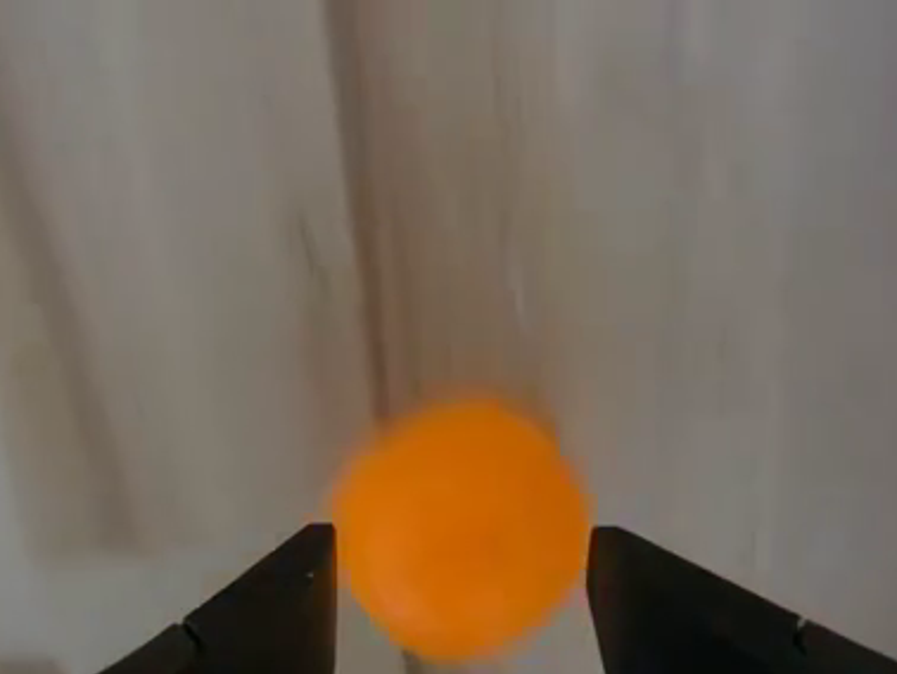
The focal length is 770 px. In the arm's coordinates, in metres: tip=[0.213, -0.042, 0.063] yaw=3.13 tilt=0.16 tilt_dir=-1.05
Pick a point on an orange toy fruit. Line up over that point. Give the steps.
Orange toy fruit: pixel (459, 523)
Going straight down, the gripper lands at: (465, 486)
Offset right in the picture ≈ -0.001 m
Offset up in the picture ≈ -0.006 m
Picture right, in the arm's axes = (cos(yaw), sin(yaw)) = (cos(3.13), sin(3.13)) = (-1.000, 0.012)
Picture up, in the arm's axes = (-sin(yaw), cos(yaw)) = (-0.012, -1.000)
Move = offset right · picture right + offset up · picture up = -0.001 · (-1.000, 0.012) + (-0.006) · (-0.012, -1.000) = (0.001, 0.006) m
New position = tip + move = (0.213, -0.042) + (0.001, 0.006) = (0.214, -0.036) m
Distance to move = √(0.001² + 0.006²) = 0.006 m
Lined up to begin with (within 0.02 m)? 0.006 < 0.02, so yes
